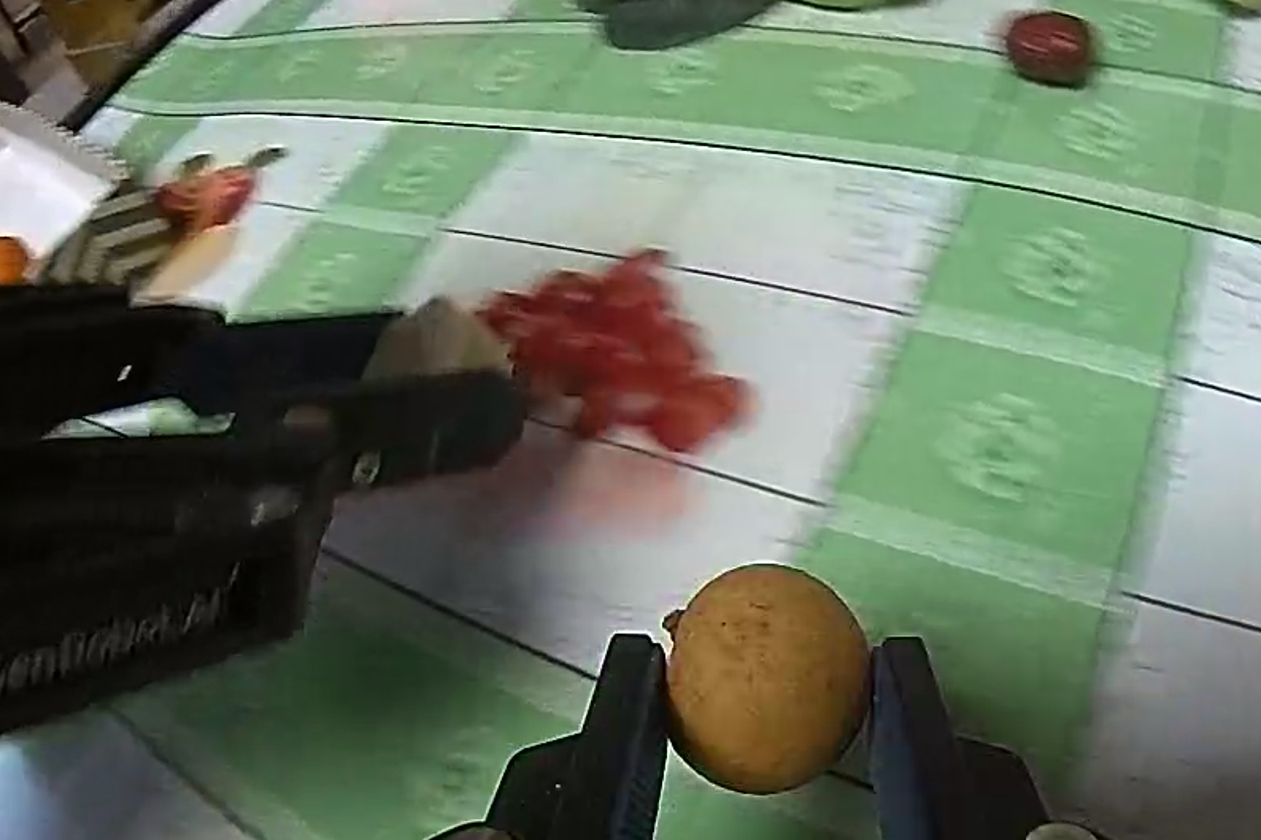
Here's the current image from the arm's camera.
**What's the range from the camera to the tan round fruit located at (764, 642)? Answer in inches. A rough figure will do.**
About 4 in.

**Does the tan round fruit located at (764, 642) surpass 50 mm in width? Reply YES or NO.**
NO

